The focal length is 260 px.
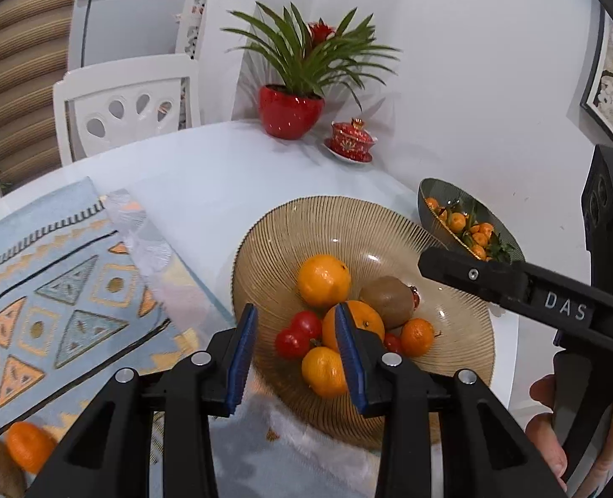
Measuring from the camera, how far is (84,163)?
0.320 metres

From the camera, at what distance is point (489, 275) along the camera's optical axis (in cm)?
9.8

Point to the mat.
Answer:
(42,296)

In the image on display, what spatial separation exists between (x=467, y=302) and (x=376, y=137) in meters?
0.464

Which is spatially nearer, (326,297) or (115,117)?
(326,297)

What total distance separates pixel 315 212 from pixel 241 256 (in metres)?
0.117

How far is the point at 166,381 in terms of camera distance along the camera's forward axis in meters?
0.063

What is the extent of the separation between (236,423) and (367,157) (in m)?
0.572

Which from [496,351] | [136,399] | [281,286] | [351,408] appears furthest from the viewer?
[496,351]

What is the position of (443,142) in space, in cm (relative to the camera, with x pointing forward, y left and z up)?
(48.6, -30.7, 23.3)

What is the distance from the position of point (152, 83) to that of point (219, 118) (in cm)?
21.6

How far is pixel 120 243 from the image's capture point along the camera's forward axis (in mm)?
225

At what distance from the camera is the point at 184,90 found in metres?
0.509

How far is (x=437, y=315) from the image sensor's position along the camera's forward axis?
0.908 feet

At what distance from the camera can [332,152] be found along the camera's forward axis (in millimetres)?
536

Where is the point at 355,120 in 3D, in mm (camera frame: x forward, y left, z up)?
(511, -110, 279)

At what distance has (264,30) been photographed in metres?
0.369

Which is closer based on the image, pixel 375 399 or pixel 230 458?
pixel 375 399
